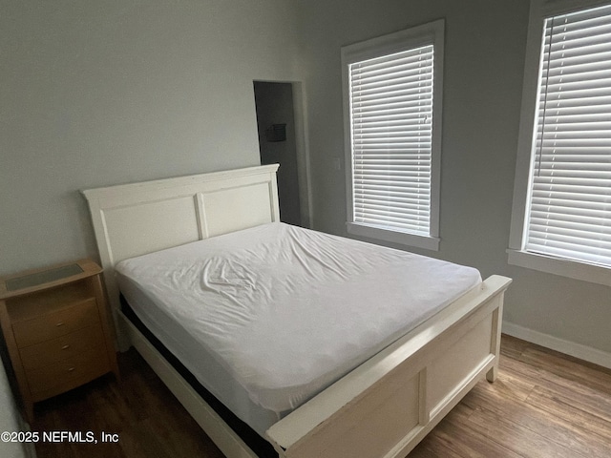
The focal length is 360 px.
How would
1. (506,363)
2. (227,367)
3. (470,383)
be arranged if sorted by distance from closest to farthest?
(227,367) → (470,383) → (506,363)

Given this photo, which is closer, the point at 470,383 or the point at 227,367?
the point at 227,367

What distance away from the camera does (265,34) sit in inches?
129

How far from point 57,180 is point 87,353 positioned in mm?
1119

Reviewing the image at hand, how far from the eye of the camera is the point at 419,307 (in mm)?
1649

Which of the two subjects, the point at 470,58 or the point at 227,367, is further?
the point at 470,58

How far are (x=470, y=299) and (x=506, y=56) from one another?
157 centimetres

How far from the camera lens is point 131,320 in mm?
2447

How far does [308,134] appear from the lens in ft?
12.4

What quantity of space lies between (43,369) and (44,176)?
1.18 metres

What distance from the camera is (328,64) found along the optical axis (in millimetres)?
3398

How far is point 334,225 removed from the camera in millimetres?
3787

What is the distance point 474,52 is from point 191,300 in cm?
238

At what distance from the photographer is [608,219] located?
2.07 meters

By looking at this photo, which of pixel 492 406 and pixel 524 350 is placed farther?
pixel 524 350

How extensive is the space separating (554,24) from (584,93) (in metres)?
0.44

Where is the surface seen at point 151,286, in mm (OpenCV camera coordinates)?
(-874, 327, 2055)

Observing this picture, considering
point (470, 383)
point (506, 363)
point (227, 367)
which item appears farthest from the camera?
point (506, 363)

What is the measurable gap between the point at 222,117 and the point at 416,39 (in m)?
1.66

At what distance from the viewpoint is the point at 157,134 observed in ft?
9.05

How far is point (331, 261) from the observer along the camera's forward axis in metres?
2.28

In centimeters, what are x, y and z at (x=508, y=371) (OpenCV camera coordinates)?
(123, 87, 220)

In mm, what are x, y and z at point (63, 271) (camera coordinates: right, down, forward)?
(-1503, 264, 2252)
